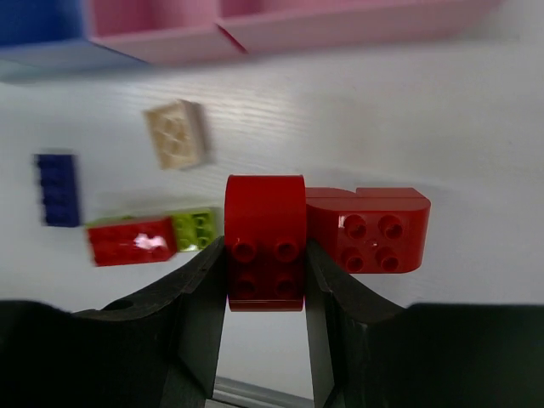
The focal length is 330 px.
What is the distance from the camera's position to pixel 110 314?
6.4 cm

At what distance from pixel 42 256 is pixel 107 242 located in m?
0.11

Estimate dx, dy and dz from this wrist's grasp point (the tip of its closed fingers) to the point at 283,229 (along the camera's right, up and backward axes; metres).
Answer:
(0.007, 0.008, 0.022)

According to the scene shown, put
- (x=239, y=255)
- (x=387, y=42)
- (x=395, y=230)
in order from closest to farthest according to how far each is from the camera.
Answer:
1. (x=239, y=255)
2. (x=395, y=230)
3. (x=387, y=42)

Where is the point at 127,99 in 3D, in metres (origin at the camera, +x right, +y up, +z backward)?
(-0.121, 0.082, -0.264)

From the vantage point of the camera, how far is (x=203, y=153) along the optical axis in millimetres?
264

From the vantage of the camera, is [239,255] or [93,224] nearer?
[239,255]

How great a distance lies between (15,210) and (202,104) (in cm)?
20.3

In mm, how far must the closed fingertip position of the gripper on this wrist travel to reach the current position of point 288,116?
131

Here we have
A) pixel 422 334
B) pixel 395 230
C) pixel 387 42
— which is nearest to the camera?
pixel 422 334

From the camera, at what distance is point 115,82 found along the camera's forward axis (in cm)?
26.3

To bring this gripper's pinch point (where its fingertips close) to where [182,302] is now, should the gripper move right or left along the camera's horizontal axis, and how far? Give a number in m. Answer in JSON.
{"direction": "left", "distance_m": 0.017}

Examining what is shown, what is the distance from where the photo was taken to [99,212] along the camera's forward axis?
0.947 feet

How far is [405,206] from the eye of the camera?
6.11 inches

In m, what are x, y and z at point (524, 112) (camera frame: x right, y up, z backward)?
(0.168, 0.061, -0.227)

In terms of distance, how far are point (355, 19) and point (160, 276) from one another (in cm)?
24.9

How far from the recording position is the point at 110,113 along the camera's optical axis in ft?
0.88

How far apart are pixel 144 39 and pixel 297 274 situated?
15.6cm

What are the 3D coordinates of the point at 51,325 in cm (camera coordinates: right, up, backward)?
(-2.7, -1.4, -3.8)

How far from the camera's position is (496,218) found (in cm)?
24.4

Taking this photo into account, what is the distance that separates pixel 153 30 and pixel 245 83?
0.259 ft

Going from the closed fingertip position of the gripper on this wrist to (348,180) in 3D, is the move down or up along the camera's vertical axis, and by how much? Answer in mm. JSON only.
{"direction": "up", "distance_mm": 35}

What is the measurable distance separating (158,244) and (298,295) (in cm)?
15.2

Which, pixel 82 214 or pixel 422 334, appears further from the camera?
pixel 82 214

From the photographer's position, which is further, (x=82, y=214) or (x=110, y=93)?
(x=82, y=214)

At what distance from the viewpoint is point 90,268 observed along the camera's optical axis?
0.30 m

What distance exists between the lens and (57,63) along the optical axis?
0.23 meters
